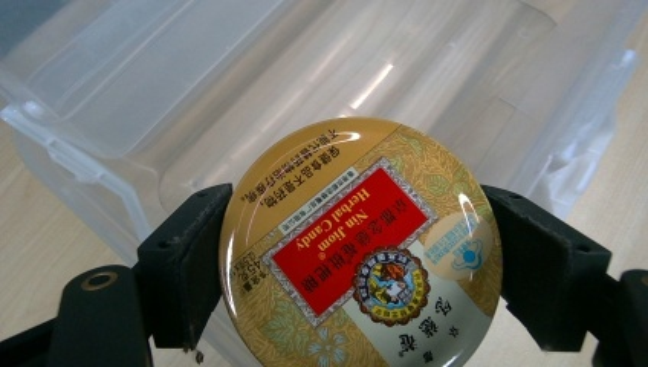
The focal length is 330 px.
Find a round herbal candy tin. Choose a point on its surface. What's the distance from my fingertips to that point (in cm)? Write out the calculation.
Where the fingertips would meet: pixel (352, 205), depth ≈ 11.4 cm
Round herbal candy tin: pixel (361, 250), depth ≈ 7.6 cm
Ahead = object depth - fingertip depth = 7.6 - 11.4 = -3.8 cm
Right of the fingertips ≈ -0.1 cm
Down from the fingertips ≈ 0.8 cm
Total distance = √(ahead² + right² + down²) = √((-3.8)² + (-0.1)² + 0.8²) = 3.9 cm
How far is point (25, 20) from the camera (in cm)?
28.4
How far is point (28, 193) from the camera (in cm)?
23.5
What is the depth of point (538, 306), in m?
0.073
